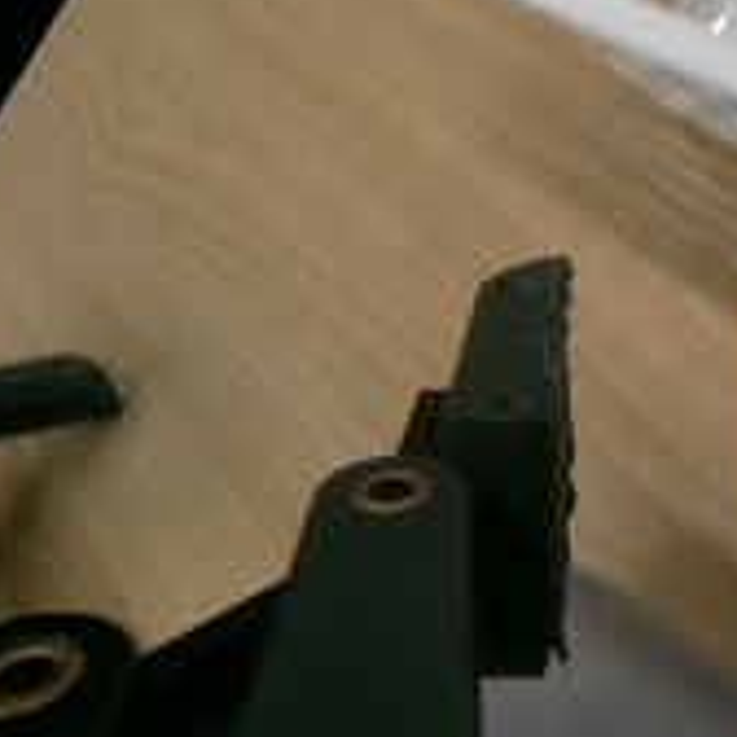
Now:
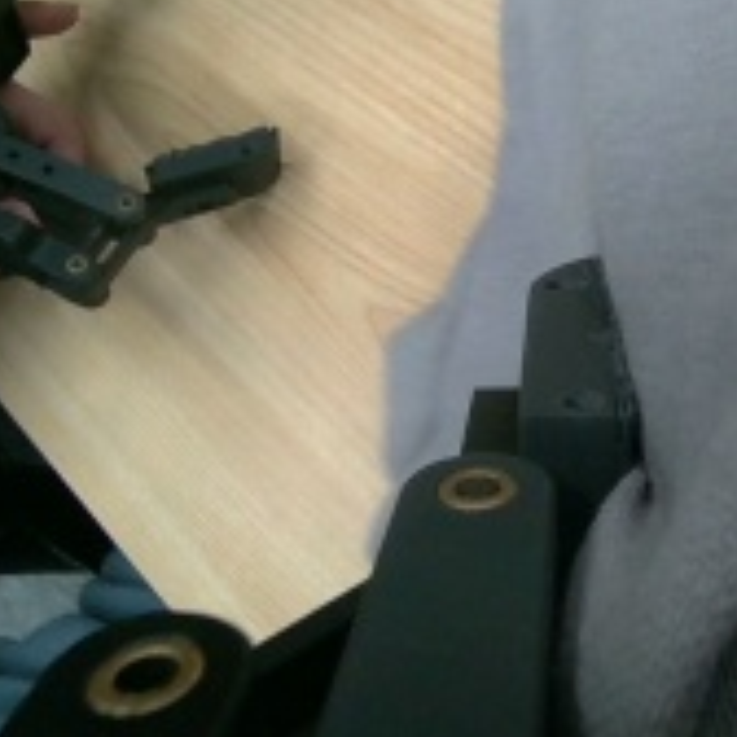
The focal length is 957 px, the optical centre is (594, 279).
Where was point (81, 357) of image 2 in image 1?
out of view
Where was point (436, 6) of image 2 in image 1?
hidden
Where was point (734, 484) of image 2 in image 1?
moved
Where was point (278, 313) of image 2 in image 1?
out of view
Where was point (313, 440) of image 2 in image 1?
out of view
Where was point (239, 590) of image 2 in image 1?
out of view
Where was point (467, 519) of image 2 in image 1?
on the gripper
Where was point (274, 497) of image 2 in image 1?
out of view
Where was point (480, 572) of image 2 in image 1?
on the gripper
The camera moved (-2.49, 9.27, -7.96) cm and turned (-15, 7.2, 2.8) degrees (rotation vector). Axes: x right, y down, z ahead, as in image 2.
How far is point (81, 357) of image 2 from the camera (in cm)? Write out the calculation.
Match in image 1: out of view, so can't triangulate
Depth ≈ 34.7 cm
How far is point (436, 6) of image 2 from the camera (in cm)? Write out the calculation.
Match in image 1: hidden, so can't triangulate
Depth ≈ 28.4 cm
